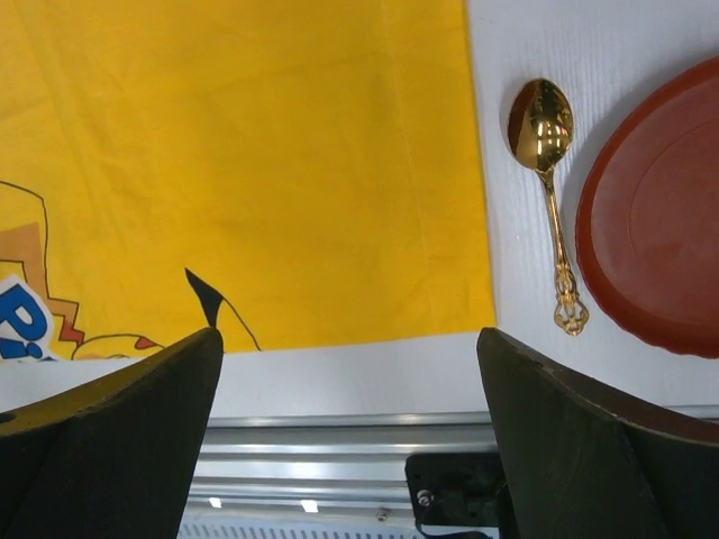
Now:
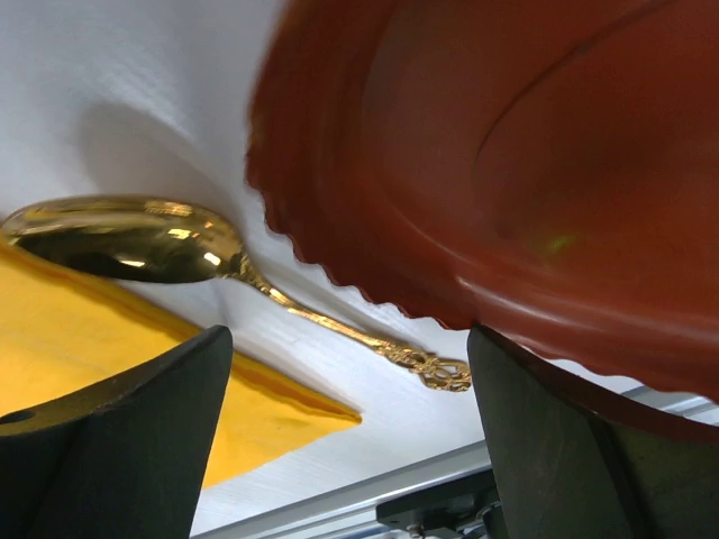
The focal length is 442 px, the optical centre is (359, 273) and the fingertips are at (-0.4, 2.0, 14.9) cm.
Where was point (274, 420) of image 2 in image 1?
[463, 285]
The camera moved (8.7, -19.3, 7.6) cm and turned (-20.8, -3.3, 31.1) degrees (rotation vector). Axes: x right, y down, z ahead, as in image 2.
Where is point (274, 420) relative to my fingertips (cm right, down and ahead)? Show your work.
Same point in image 1: (463, 285)
Lens distortion: small
Without the rotation = (463, 285) rotated by (20.8, 3.3, -31.1) degrees = (444, 55)
Shift in y = 55 − 420 = -365 px
Pixels from centre = 55 − 273 = -218 px
Depth = (focal length × move down − pixels from centre × move ahead) / shift = (442 × (-19.3) − (-218) × 7.6) / (-365) = (-8530.6 − (-1656.8)) / (-365) = -6873.8 / (-365) = 18.8 cm
Right of the camera = (x − centre x) × depth / focal length = (274 − 359) × 18.8 / 442 = -3.6 cm
Down from the camera = (y − centre y) × depth / focal length = (420 − 273) × 18.8 / 442 = 6.3 cm
From the fingertips = (right, down, depth) − fingertips = (-3.6, 6.3, 18.8) − (-0.4, 2.0, 14.9) = (-3.2, 4.3, 3.9) cm
Would closing now pinch that exact spot? no
